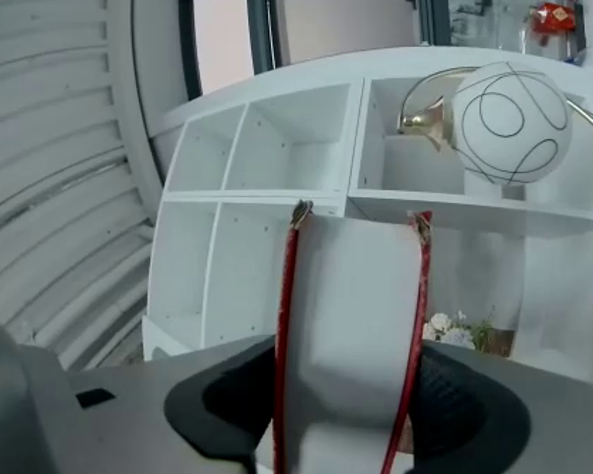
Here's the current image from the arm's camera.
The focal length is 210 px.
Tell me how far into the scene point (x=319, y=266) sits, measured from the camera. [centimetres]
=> 9.5
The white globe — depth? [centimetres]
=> 11.9
